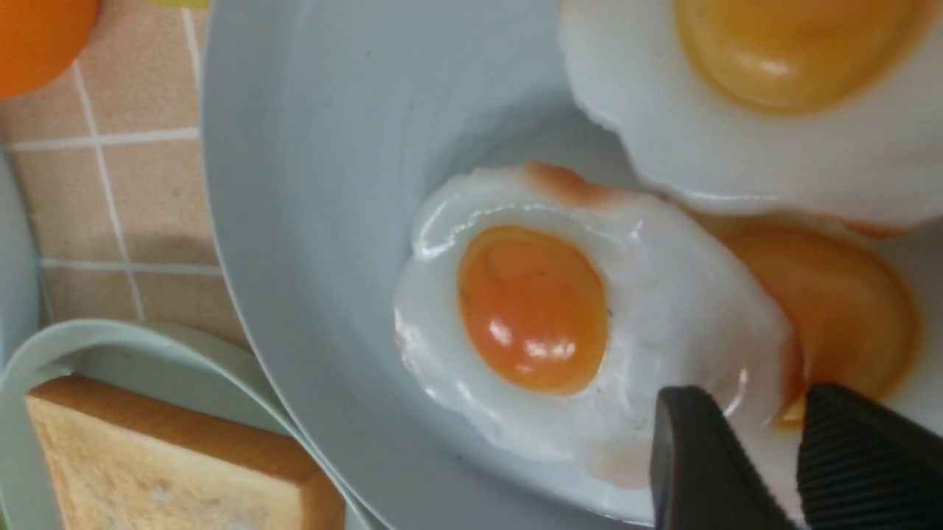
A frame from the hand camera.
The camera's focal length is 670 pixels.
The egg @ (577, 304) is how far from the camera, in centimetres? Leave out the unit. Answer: 12.4
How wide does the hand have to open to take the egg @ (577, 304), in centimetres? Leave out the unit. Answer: 8.0
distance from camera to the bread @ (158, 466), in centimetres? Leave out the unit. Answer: 19.6
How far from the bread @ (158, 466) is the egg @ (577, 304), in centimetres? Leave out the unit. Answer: 14.3
